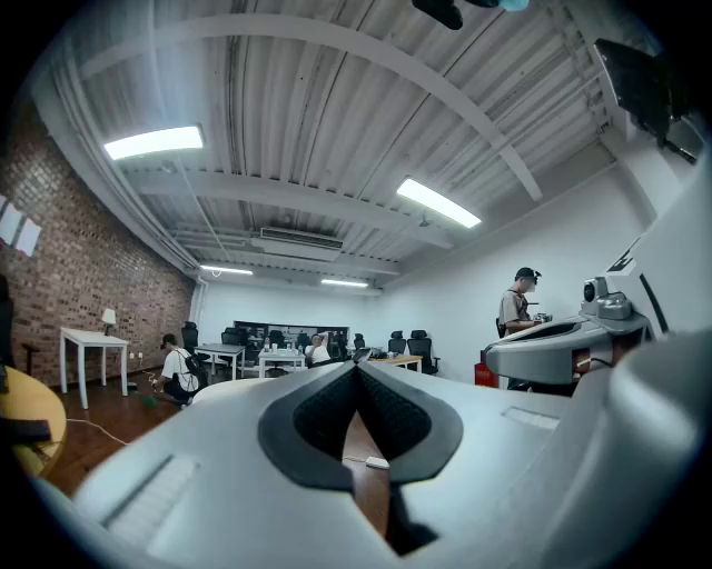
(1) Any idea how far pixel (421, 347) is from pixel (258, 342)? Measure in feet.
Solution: ~14.2 ft.
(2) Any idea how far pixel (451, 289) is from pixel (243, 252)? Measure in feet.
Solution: ~13.8 ft.
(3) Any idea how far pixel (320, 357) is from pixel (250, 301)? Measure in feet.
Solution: ~9.3 ft.
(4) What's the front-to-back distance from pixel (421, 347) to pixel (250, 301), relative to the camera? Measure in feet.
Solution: ~3.8 ft.
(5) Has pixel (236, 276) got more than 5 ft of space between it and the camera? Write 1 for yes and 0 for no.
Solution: 1
